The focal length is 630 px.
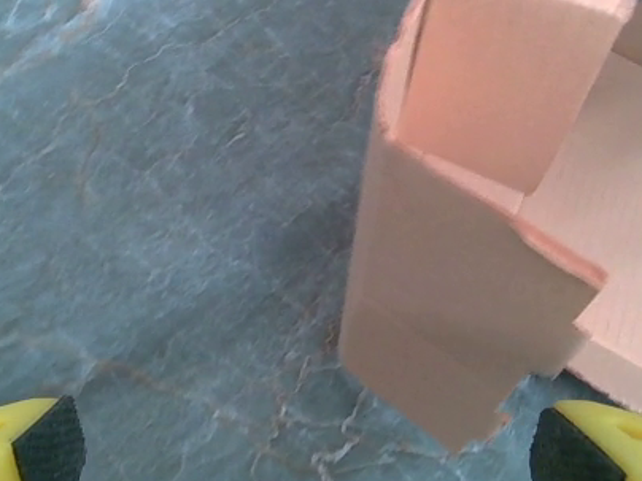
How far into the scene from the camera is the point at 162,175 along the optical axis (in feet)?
0.645

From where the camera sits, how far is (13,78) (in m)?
0.201

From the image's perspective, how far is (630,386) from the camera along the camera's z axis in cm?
19.7

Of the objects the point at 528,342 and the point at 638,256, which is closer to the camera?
the point at 528,342

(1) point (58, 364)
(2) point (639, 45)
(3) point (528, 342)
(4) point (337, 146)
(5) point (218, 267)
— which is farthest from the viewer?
(2) point (639, 45)

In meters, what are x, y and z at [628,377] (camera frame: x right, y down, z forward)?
(0.095, 0.042, 0.198)

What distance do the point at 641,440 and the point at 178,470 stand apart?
115 mm

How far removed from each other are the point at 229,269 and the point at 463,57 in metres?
0.094

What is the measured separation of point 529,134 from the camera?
0.132m

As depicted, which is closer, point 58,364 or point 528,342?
point 528,342

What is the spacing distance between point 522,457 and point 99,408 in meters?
0.116

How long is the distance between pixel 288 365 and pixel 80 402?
2.19 inches

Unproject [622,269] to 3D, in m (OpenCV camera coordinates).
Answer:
(0.102, 0.009, 0.216)

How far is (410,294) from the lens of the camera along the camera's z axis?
12.4 centimetres

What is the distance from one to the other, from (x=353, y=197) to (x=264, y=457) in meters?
0.087

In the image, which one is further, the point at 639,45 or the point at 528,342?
the point at 639,45

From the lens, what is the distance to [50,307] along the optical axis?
170 mm

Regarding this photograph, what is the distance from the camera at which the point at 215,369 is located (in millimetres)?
173

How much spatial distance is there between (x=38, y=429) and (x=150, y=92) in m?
0.151

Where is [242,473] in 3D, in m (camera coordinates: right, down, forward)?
(-0.020, 0.059, 0.162)

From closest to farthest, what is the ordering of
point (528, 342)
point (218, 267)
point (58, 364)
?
point (528, 342) < point (58, 364) < point (218, 267)

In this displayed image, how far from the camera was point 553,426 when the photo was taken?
0.091m

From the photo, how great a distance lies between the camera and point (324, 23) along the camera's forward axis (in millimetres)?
244
